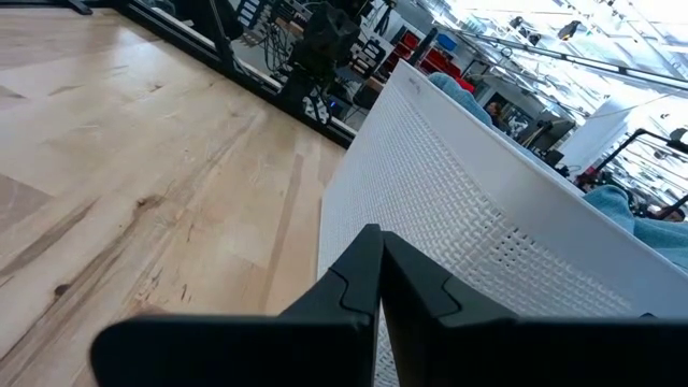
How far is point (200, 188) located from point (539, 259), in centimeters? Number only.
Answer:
31.1
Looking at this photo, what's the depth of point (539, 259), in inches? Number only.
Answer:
6.4
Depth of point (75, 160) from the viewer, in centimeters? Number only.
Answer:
29.4
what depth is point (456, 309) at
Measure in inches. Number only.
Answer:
2.4
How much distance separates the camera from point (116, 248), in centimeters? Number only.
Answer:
25.0
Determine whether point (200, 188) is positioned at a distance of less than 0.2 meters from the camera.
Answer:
no
